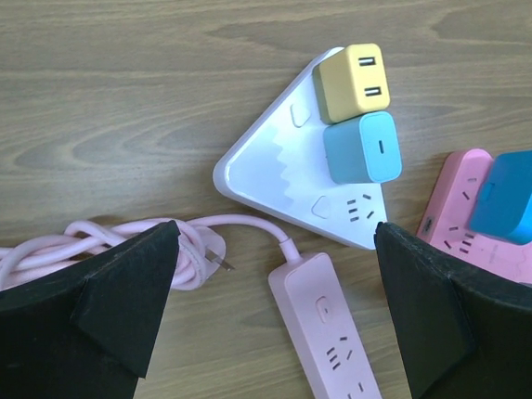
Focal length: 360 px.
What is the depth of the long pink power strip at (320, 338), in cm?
27.0
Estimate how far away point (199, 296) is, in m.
0.27
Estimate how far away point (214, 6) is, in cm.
26.7
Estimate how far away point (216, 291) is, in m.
0.28
